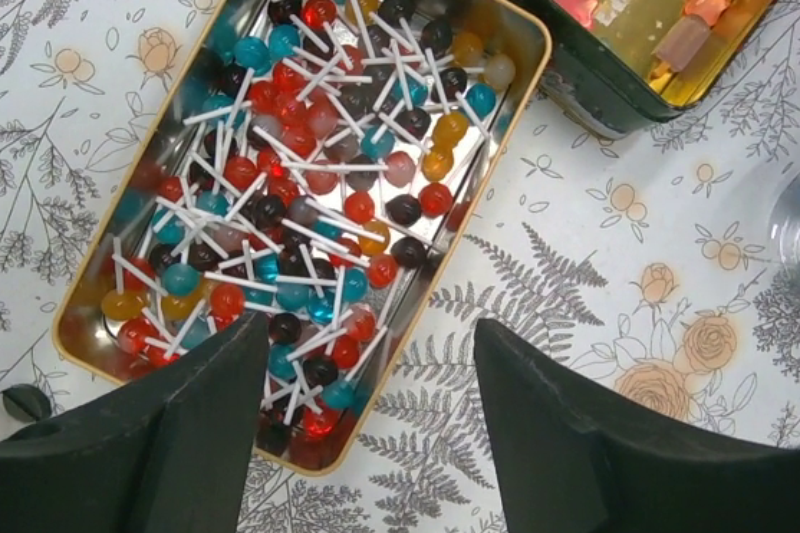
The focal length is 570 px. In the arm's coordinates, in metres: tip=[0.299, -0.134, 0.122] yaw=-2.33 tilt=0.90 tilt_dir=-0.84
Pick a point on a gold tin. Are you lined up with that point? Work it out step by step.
Gold tin: at (512, 32)
Spot straight below the gripper: (352, 307)
Error right in the picture ≈ 0.062 m
Error up in the picture ≈ 0.111 m
Picture right, in the arm's axes = (cos(yaw), sin(yaw)) = (cos(-2.33), sin(-2.33)) = (-0.688, -0.725)
Picture up, in the arm's axes = (-sin(yaw), cos(yaw)) = (0.725, -0.688)
Move = error right · picture right + error up · picture up = 0.062 · (-0.688, -0.725) + 0.111 · (0.725, -0.688) = (0.038, -0.121) m
Target = tip + move = (0.299, -0.134) + (0.038, -0.121) = (0.337, -0.255) m
Distance to move = √(0.038² + (-0.121)²) = 0.127 m
Lined up (within 0.02 m)? 0.127 ≥ 0.02, so no
